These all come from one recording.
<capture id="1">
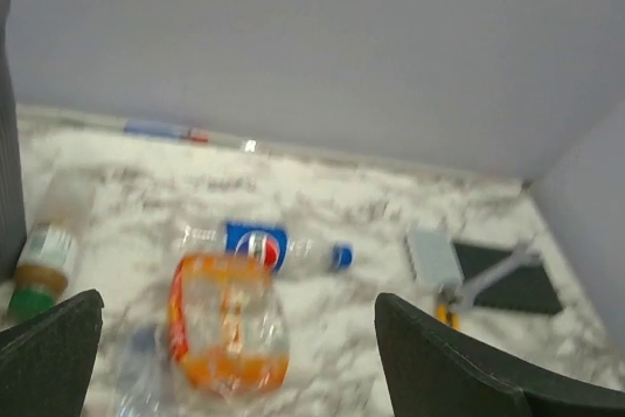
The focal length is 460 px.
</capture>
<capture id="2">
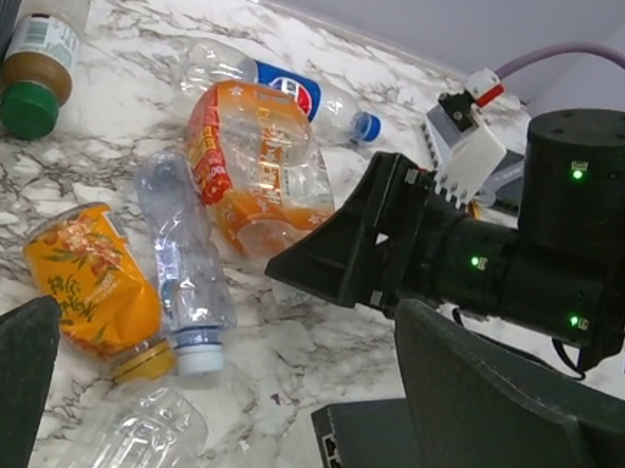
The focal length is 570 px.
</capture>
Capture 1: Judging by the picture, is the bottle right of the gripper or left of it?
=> left
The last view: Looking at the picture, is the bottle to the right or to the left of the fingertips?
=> left
